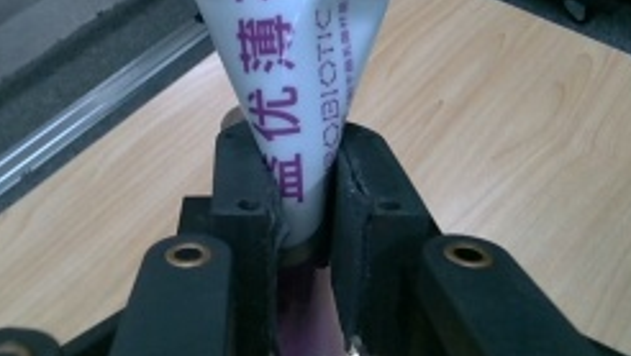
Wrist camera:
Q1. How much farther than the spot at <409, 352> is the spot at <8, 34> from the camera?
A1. Approx. 50.1 in

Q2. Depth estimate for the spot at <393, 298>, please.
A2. Approx. 3.3 in

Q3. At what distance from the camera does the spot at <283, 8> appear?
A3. Approx. 2.9 in

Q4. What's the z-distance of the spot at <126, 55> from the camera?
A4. Approx. 52.1 in

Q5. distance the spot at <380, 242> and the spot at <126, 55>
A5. Approx. 53.9 in

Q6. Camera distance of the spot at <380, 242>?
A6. Approx. 3.2 in

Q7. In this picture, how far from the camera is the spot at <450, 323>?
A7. Approx. 2.7 in

